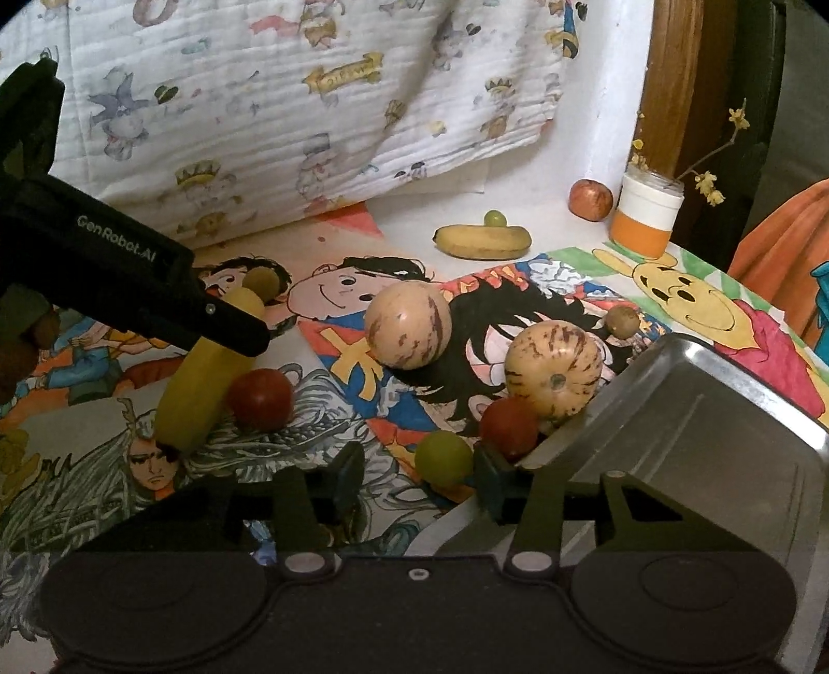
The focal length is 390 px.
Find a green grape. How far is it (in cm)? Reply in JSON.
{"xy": [445, 458], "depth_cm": 16.2}
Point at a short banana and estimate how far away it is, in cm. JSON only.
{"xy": [484, 240], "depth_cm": 33.9}
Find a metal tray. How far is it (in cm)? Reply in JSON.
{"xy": [699, 415], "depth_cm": 21.1}
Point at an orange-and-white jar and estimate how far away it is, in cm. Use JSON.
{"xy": [645, 218], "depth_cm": 39.0}
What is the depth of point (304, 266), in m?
0.316
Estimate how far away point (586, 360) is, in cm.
18.2
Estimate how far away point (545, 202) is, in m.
0.518
